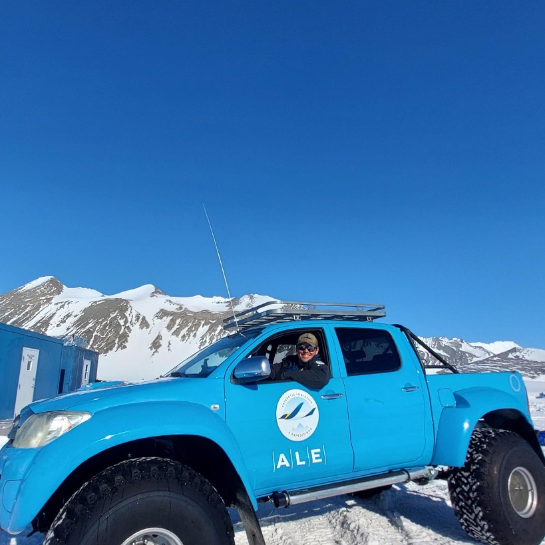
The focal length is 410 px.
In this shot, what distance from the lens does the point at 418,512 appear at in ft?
16.4

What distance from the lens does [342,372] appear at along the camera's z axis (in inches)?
147

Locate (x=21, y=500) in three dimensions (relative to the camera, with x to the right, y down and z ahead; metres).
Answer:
(-1.45, 1.33, 2.23)

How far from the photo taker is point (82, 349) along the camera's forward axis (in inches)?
836

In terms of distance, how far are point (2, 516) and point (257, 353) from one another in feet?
8.08

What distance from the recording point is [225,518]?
259 centimetres

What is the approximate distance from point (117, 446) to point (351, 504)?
375 cm

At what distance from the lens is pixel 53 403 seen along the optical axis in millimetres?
2896

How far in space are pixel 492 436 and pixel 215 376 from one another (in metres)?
2.92

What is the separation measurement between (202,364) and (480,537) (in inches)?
121

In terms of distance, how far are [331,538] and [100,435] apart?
2.96 metres

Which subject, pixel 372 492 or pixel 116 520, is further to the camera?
pixel 372 492

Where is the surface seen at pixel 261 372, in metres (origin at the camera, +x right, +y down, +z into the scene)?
(-0.08, 0.75, 3.02)

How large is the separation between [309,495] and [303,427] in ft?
1.64

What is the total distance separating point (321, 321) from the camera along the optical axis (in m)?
4.02

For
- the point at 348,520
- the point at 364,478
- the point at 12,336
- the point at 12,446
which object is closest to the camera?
the point at 12,446

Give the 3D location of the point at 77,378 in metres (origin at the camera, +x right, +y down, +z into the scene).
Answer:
(-10.05, 5.57, 20.42)

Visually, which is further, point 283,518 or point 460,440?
point 283,518

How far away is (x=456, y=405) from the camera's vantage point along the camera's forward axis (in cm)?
429

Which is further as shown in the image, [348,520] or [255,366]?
[348,520]

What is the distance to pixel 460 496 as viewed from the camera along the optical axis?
13.3 ft

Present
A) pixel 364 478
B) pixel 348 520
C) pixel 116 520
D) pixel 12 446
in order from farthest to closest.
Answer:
pixel 348 520, pixel 364 478, pixel 12 446, pixel 116 520

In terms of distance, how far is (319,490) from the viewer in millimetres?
3236
